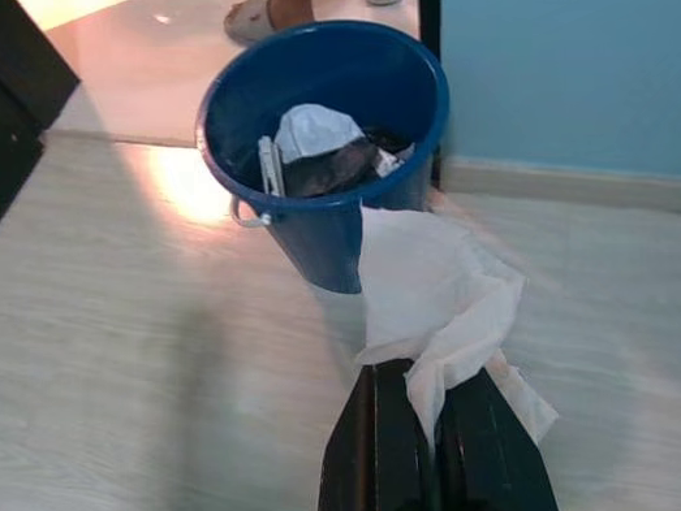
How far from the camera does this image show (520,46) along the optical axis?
1.914 feet

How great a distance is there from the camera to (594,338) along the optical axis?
674 mm

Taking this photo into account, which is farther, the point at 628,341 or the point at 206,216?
the point at 206,216

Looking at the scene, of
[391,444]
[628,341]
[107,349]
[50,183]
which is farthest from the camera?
[50,183]

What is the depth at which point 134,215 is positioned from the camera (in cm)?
91.8

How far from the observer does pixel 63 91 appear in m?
1.053

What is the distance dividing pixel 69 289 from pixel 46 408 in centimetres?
19.4

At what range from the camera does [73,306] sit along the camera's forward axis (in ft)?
2.802

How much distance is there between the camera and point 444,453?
0.071 metres

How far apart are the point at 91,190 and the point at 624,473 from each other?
3.051 feet

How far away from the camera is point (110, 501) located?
685 mm

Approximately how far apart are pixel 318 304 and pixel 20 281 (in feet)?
1.680

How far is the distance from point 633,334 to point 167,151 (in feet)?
2.668

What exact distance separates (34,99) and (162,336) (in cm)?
53.6

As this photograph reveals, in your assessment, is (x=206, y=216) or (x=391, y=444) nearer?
(x=391, y=444)

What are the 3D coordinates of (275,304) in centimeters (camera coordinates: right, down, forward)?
(-9.7, 7.3, 79.2)

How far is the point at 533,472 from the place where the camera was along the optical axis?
66 millimetres

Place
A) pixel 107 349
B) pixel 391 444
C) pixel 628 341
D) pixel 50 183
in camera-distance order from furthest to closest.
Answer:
pixel 50 183 → pixel 107 349 → pixel 628 341 → pixel 391 444

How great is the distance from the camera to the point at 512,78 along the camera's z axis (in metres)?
0.622

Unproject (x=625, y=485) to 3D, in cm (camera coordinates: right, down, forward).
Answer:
(32.5, 26.3, 58.1)

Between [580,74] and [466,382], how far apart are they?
2.012 feet

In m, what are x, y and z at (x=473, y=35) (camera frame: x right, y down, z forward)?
(0.149, -0.247, 0.590)

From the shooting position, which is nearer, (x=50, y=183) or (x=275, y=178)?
(x=275, y=178)
